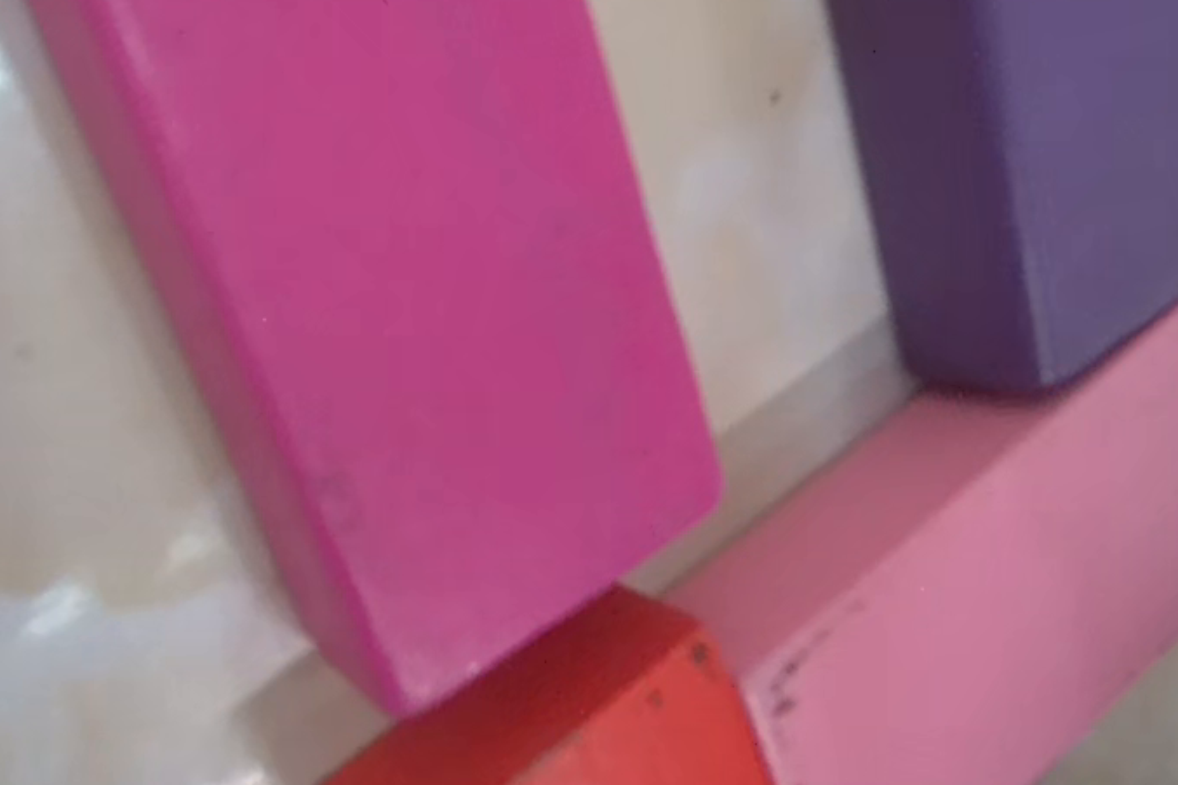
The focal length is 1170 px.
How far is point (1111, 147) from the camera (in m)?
0.092
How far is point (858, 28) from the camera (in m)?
0.093
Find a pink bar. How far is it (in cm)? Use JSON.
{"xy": [959, 592], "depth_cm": 9.3}
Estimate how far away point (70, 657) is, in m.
0.077
